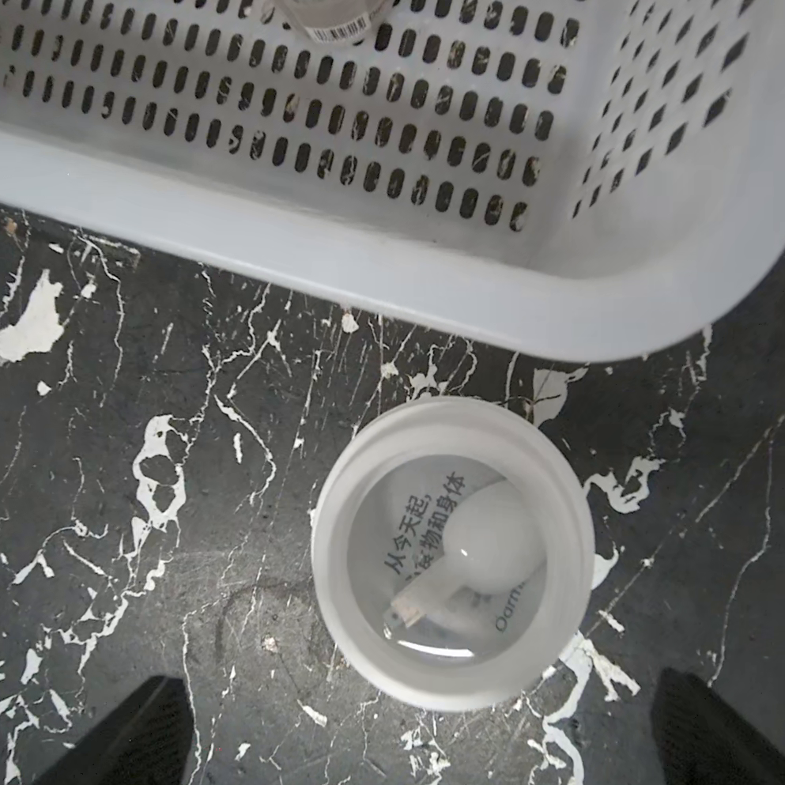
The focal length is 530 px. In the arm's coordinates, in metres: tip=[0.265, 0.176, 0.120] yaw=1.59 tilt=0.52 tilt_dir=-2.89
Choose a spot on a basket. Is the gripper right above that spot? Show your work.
Basket: at (262, 247)
Where the gripper would land: (446, 617)
Gap right in the image ≈ -0.033 m
Gap up in the image ≈ 0.078 m
Image right, in the arm's axes = (cos(yaw), sin(yaw)) = (cos(1.59), sin(1.59)) = (-0.019, 1.000)
Image up, in the arm's axes = (-sin(yaw), cos(yaw)) = (-1.000, -0.019)
Move = gap right · image right + gap up · image up = -0.033 · (-0.019, 1.000) + 0.078 · (-1.000, -0.019) = (-0.077, -0.034) m
Target = tip + move = (0.265, 0.176) + (-0.077, -0.034) = (0.188, 0.142) m
Length of the move = √((-0.077)² + (-0.034)²) = 0.084 m
Lined up (within 0.02 m)? 0.084 ≥ 0.02, so no
